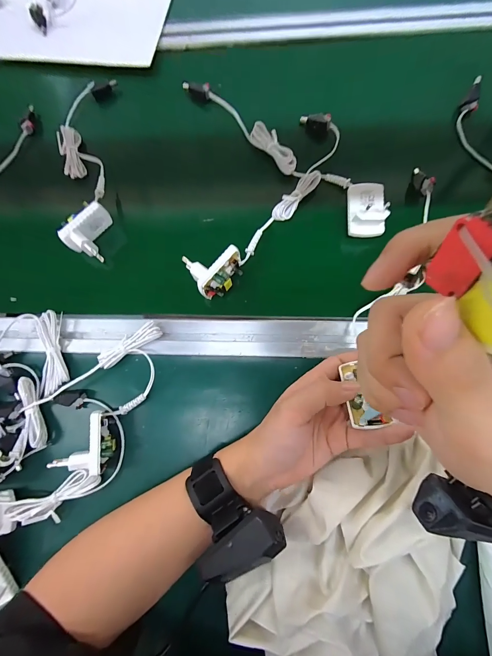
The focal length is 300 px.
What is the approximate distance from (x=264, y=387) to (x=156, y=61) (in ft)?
1.60

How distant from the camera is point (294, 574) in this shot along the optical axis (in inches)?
9.99

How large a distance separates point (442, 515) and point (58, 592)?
28.6cm

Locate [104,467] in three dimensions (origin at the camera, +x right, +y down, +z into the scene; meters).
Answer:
(-0.146, 0.143, 0.309)

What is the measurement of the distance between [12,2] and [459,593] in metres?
0.99

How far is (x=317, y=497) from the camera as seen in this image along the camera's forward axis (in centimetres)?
26.5

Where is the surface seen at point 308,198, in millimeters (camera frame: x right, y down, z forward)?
(75, -156, 365)

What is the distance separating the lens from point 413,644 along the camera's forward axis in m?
0.25

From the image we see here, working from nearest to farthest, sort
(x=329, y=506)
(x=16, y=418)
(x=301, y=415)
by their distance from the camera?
1. (x=301, y=415)
2. (x=329, y=506)
3. (x=16, y=418)

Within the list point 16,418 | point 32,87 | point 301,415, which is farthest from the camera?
point 32,87

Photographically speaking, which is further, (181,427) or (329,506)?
(181,427)

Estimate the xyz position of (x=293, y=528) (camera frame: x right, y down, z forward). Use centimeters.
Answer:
(4.2, 17.5, 26.3)

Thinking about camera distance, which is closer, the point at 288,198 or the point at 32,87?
the point at 288,198

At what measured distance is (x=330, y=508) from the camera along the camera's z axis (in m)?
0.26

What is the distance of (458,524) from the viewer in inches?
6.97

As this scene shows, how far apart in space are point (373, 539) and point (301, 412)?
121 mm

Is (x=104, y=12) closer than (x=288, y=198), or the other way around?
(x=288, y=198)

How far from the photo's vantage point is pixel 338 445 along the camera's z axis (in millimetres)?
268

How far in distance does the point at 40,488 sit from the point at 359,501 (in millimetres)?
337

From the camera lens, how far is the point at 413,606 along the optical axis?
0.25 metres

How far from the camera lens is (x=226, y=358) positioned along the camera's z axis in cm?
33.4

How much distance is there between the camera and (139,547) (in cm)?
24.8

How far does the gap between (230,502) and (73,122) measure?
0.53 m
